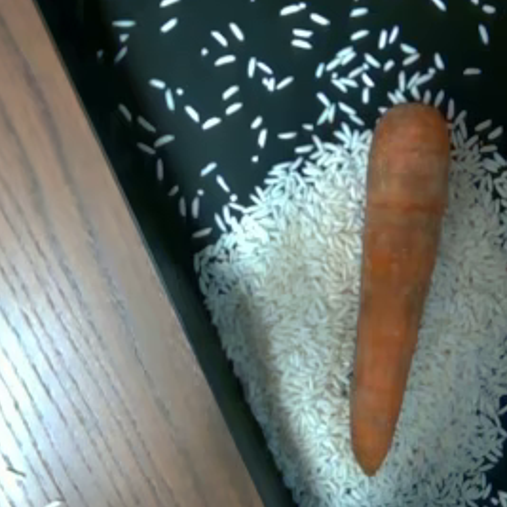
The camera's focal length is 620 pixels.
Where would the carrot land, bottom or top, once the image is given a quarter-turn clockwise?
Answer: bottom
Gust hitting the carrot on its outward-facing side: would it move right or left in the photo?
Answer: left
